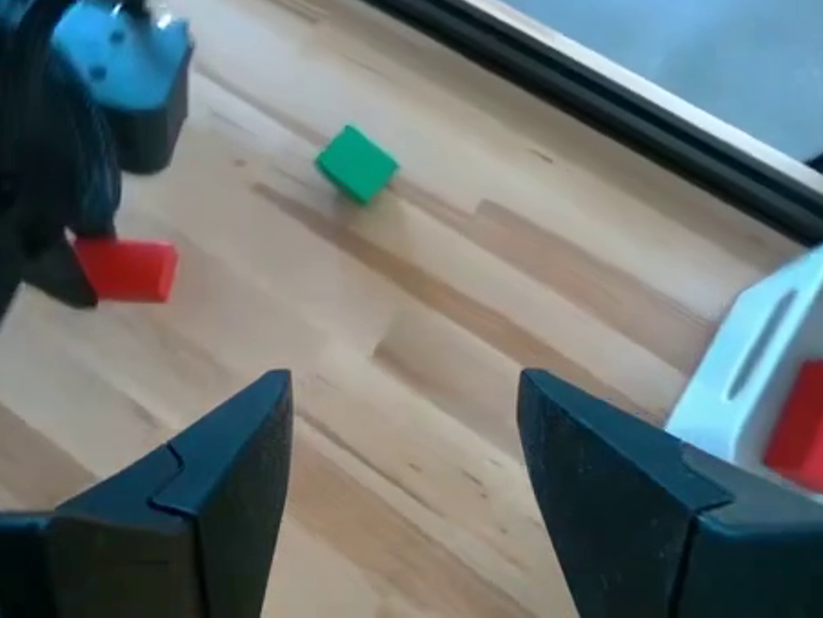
Could you tell me the width of the green cube in millimetres?
41 millimetres.
